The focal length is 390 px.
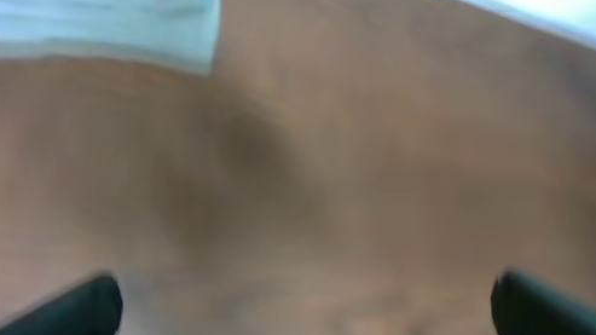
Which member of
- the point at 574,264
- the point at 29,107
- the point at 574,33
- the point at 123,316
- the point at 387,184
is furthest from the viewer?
the point at 574,33

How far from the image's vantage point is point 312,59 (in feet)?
1.749

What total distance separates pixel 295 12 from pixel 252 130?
0.680 feet

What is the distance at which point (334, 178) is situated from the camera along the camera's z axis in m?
0.473

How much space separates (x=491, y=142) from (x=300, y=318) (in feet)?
1.261

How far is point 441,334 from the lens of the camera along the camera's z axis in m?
0.435

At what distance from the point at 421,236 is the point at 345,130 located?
162 millimetres

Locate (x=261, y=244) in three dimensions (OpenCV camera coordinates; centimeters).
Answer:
(-3.8, 8.1, 41.6)

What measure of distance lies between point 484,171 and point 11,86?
1.913 feet

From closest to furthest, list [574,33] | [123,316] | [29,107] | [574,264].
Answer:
1. [123,316]
2. [29,107]
3. [574,264]
4. [574,33]

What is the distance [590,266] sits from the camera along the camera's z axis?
0.538 metres

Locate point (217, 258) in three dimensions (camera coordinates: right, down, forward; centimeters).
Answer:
(-8.1, 9.0, 39.8)

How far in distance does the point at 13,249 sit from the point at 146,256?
111mm

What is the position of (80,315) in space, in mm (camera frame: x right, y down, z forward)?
(-44, 30, 81)

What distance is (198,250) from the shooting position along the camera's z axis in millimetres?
396

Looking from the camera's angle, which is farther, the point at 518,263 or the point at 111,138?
the point at 518,263

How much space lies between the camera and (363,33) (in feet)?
1.910

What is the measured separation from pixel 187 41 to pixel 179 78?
0.050 m

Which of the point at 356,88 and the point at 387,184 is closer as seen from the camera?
the point at 387,184

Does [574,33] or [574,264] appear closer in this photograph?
[574,264]

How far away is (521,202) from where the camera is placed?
54.6cm

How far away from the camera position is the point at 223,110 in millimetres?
464

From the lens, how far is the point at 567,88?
0.682 metres
